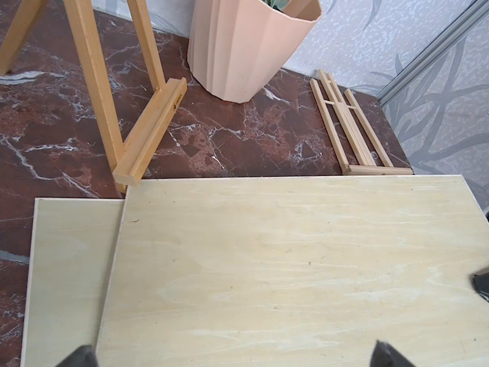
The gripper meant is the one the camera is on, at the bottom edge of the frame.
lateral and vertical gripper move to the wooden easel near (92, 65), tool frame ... left by 12.7cm; up by 7.9cm
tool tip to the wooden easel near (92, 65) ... 26.1cm
